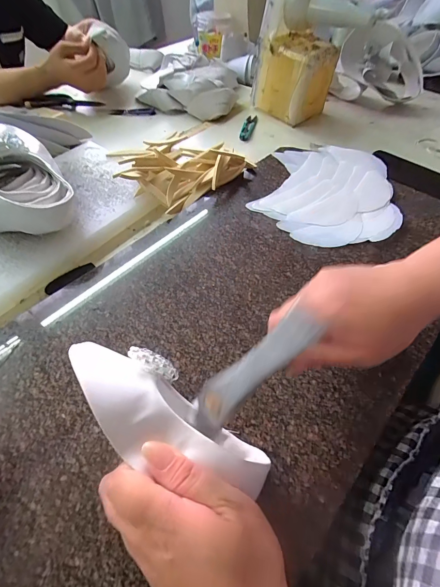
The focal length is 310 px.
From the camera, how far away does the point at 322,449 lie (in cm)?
25.6

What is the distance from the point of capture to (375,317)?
21.2 cm

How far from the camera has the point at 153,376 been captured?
220 millimetres

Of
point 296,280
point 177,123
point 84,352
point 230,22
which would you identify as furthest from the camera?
point 230,22

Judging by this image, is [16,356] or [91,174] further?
[91,174]

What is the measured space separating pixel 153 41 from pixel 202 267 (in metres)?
2.344

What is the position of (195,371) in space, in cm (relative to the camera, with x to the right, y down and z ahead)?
(-2.4, 7.4, 29.6)

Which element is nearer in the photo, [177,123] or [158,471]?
[158,471]

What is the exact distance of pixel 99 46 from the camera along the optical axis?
2.052 ft

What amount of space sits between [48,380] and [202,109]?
58.3 cm

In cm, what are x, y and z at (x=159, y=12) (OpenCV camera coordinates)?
(-35.6, -166.8, 180.8)

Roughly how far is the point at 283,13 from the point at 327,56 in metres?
0.135

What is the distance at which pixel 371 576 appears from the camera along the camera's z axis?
226 mm

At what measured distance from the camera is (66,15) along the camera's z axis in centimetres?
169.7

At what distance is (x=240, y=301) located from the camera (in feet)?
1.128

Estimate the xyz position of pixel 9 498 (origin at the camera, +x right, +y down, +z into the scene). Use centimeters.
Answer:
(-16.1, 15.6, 23.8)

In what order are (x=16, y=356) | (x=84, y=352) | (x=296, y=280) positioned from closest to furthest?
(x=84, y=352) < (x=16, y=356) < (x=296, y=280)

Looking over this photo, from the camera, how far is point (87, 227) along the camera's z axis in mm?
410

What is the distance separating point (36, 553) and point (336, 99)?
3.038 feet

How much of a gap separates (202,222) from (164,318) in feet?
0.502

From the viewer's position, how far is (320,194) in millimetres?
456

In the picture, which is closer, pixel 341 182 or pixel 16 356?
pixel 16 356

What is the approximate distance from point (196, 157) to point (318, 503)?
45.1 cm
